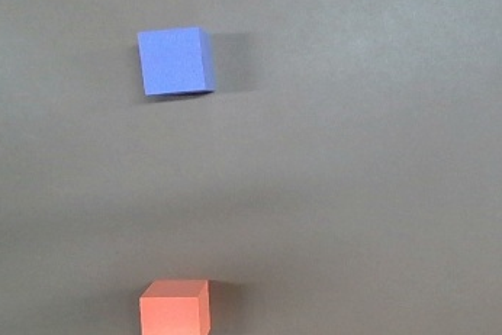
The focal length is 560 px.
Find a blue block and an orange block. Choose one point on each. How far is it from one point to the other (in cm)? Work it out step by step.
Blue block: pixel (176, 64), depth ≈ 53.6 cm
Orange block: pixel (173, 305), depth ≈ 58.2 cm
Difference in the image plane ≈ 23.9 cm
Depth difference = 58.2 − 53.6 = 4.6 cm
Straight-line distance = √(difference in the image plane² + depth difference²) = √(23.9² + 4.6²) = 24.3 cm
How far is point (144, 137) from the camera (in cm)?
60.9
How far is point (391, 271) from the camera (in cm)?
62.9
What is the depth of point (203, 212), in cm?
62.3
